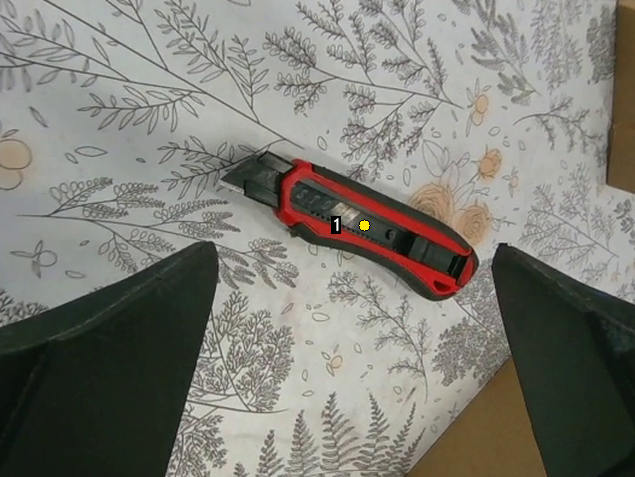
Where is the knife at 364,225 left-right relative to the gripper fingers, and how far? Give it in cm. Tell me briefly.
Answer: 0.3 cm to the right.
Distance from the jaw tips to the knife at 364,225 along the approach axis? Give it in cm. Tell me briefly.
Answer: Roughly 5.0 cm.
